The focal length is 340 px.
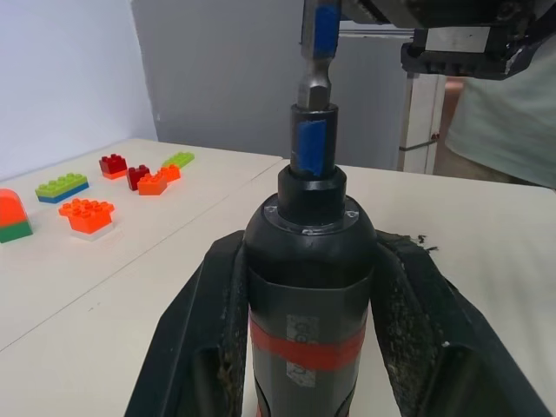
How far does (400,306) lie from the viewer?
0.072m

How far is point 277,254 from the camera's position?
7.6cm

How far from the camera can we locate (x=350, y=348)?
8.9cm

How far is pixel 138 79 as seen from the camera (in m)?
0.786

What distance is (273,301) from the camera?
0.081 m

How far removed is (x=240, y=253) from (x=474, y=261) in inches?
11.83

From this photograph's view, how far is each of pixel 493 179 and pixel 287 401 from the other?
0.904 m

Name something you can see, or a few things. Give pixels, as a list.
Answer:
- red band (307, 347)

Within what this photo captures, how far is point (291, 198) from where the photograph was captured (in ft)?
0.253

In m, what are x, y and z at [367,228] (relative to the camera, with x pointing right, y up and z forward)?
(0.020, -0.004, 0.082)

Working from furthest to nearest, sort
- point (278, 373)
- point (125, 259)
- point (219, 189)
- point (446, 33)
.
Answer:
point (219, 189)
point (125, 259)
point (446, 33)
point (278, 373)

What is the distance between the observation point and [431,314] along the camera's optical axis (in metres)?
0.063

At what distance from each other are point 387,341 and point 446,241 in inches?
11.72

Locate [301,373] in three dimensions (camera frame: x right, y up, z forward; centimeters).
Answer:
(0.5, -4.2, 8.8)

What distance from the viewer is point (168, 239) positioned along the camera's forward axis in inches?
14.45

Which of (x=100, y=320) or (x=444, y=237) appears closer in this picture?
(x=100, y=320)

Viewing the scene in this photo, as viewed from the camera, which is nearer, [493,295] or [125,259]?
[493,295]
